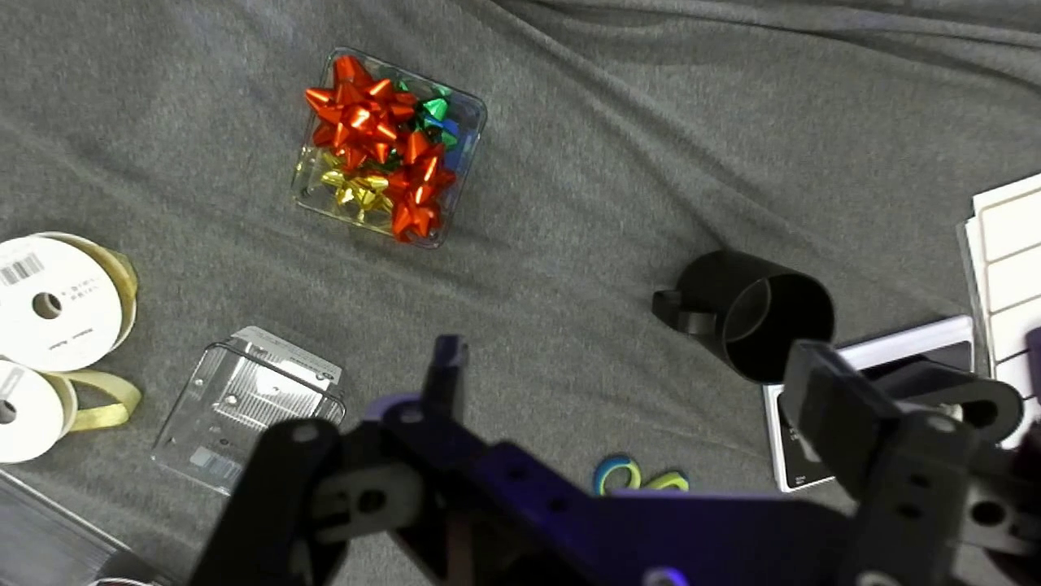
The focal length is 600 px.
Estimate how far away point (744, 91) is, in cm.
44.1
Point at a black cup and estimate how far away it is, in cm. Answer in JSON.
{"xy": [775, 303], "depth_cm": 44.8}
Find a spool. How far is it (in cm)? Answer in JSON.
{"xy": [67, 279], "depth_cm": 41.8}
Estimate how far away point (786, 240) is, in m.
0.471
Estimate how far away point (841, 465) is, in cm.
13.4
